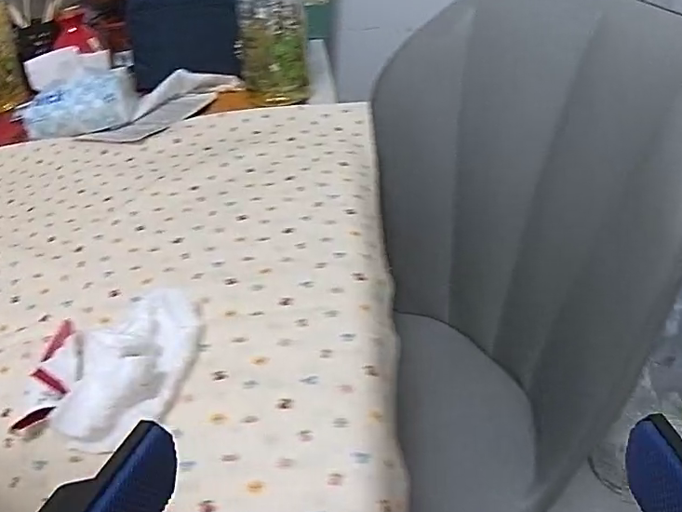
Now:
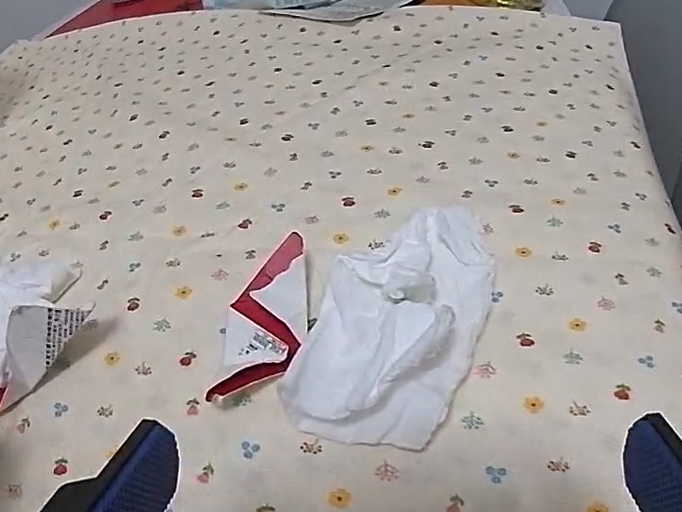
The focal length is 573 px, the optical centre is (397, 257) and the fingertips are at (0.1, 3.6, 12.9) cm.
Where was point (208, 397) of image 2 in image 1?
[12, 434]
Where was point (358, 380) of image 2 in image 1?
[98, 411]
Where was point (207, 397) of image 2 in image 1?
[12, 434]
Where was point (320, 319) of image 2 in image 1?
[82, 377]
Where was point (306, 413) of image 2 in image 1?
[69, 436]
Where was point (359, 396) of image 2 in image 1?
[95, 420]
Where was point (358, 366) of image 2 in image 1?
[98, 403]
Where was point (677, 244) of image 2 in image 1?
[365, 288]
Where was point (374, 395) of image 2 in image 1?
[104, 418]
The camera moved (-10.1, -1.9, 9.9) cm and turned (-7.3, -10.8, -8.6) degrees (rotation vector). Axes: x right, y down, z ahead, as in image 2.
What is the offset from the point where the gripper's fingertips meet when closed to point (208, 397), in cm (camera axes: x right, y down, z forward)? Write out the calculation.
Same point in image 1: (12, 434)
Lens distortion: too large to triangulate
Estimated depth ≈ 19.7 cm
Right of the camera ≈ -6.9 cm
Down from the camera ≈ 5.1 cm
From the fingertips = (right, down, depth) − fingertips = (-6.9, 5.1, 19.7) − (0.1, 3.6, 12.9) = (-7.0, 1.5, 6.8) cm
Would closing now pinch that exact spot? no
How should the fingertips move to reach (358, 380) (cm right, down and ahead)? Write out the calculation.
Same point in image 1: (98, 411)
Lens distortion: too large to triangulate
Estimated depth ≈ 20.1 cm
Right of the camera = (x − centre x) × depth / focal length = (358 − 397) × 20.1 / 573 = -1.4 cm
Down from the camera = (y − centre y) × depth / focal length = (380 − 257) × 20.1 / 573 = 4.3 cm
From the fingertips = (right, down, depth) − fingertips = (-1.4, 4.3, 20.1) − (0.1, 3.6, 12.9) = (-1.5, 0.7, 7.2) cm
Would closing now pinch that exact spot? no
